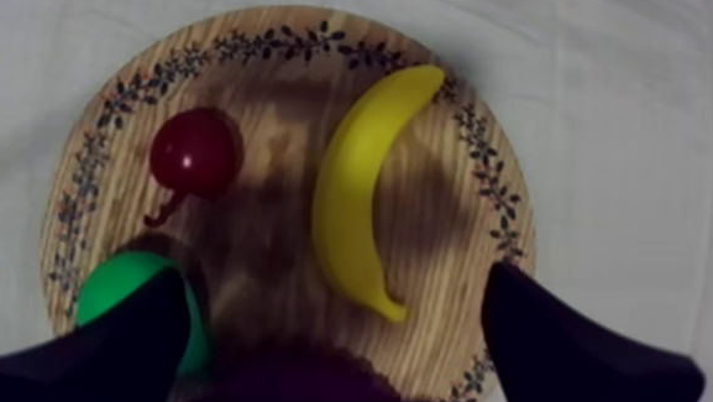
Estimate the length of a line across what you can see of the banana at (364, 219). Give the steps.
True size ≈ 12.3 cm
Endpoints: (352, 300), (388, 76)
Size in the image = √((388 - 352)² + (300 - 76)²) = 227 px
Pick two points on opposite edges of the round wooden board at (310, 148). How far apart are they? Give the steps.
True size ≈ 19.6 cm
Endpoints: (268, 336), (341, 12)
Size in the image = √((341 - 268)² + (336 - 12)²) = 332 px
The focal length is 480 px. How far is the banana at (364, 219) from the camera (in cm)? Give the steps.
Depth = focal length · true size / size in the image = 480 · 12.3 / 227 = 26.0 cm
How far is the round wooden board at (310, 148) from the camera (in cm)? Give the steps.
Depth = focal length · true size / size in the image = 480 · 19.6 / 332 = 28.3 cm
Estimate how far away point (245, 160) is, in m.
0.27
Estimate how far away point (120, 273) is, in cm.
21.1
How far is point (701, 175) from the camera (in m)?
0.33
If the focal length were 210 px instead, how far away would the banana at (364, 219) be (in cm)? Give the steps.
Depth = focal length · true size / size in the image = 210 · 12.3 / 227 = 11.4 cm
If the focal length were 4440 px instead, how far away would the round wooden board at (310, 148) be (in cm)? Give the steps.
Depth = focal length · true size / size in the image = 4440 · 19.6 / 332 = 262.1 cm
